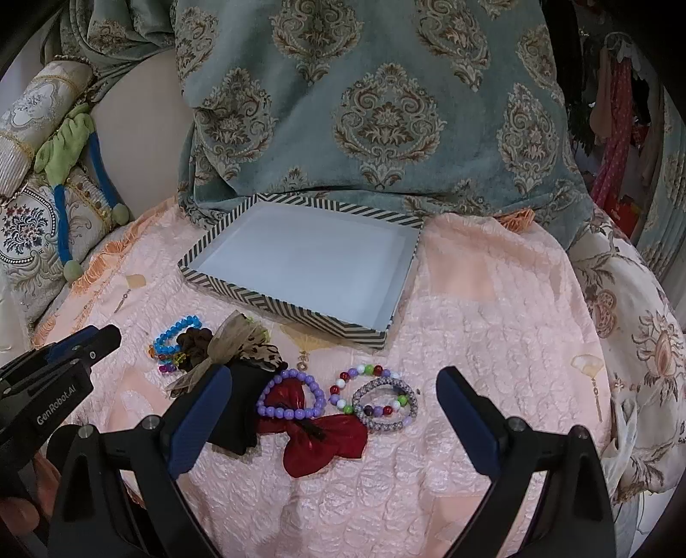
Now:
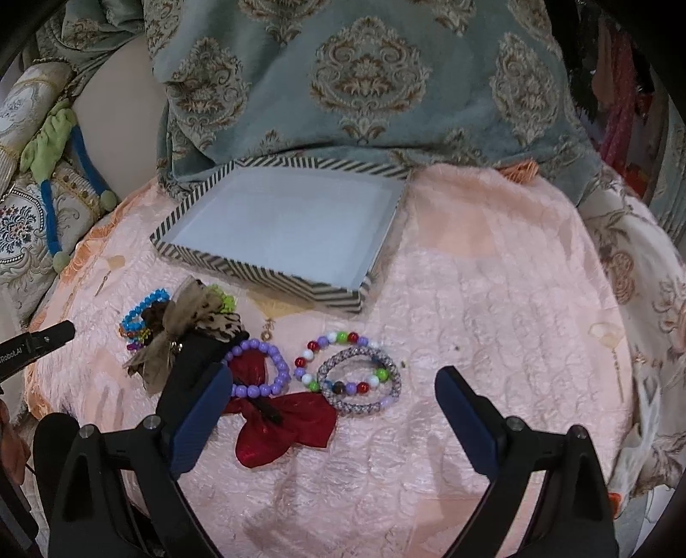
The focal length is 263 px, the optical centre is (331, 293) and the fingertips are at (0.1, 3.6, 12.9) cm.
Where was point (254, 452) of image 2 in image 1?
[299, 464]
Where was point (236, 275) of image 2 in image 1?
[270, 310]
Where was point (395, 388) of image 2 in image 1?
[413, 410]
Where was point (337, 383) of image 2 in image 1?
[366, 406]
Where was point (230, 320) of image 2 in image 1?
[272, 352]
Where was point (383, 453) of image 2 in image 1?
[405, 461]
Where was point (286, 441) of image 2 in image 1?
[329, 454]
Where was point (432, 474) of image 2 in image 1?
[444, 477]
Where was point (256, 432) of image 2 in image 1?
[301, 448]
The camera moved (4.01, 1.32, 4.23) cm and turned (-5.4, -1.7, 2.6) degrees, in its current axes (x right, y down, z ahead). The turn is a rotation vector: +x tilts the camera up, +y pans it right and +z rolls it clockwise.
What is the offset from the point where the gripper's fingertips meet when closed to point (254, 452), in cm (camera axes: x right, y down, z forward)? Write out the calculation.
Match in image 1: (299, 464)
Lens distortion: too large to triangulate
Estimated depth ≈ 14.9 cm
Right of the camera ≈ -5.3 cm
Down from the camera ≈ 10.8 cm
From the fingertips = (right, down, depth) - fingertips = (-5.3, 10.8, 14.9) - (0.1, 3.6, 12.9) = (-5.4, 7.2, 2.0) cm
Is that point where the fingertips would close? no
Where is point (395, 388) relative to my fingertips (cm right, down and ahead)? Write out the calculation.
Match in image 1: (413, 410)
Lens distortion: too large to triangulate
Estimated depth ≈ 18.3 cm
Right of the camera ≈ 4.8 cm
Down from the camera ≈ 7.1 cm
From the fingertips = (right, down, depth) - fingertips = (4.8, 7.1, 18.3) - (0.1, 3.6, 12.9) = (4.7, 3.5, 5.4) cm
Is that point where the fingertips would close? no
